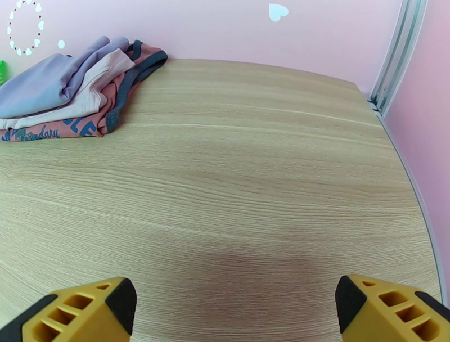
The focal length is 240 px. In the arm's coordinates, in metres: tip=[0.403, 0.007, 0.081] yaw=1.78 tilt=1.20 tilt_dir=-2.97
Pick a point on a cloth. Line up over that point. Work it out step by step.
Cloth: pixel (49, 84)
Where the gripper would land: (227, 316)
Gap right in the image ~ -0.260 m
Gap up in the image ~ 0.226 m
Image right, in the arm's axes = (cos(yaw), sin(yaw)) = (cos(1.78), sin(1.78)) = (-0.208, 0.978)
Image up, in the arm's axes = (-sin(yaw), cos(yaw)) = (-0.978, -0.208)
Move = gap right * image right + gap up * image up = -0.260 * (-0.208, 0.978) + 0.226 * (-0.978, -0.208) = (-0.167, -0.301) m
Goal = tip + move = (0.403, 0.007) + (-0.167, -0.301) = (0.236, -0.294) m
Distance to move = sqrt((-0.167)**2 + (-0.301)**2) = 0.344 m
Lined up already (within 0.02 m)? 0.344 >= 0.02, so no
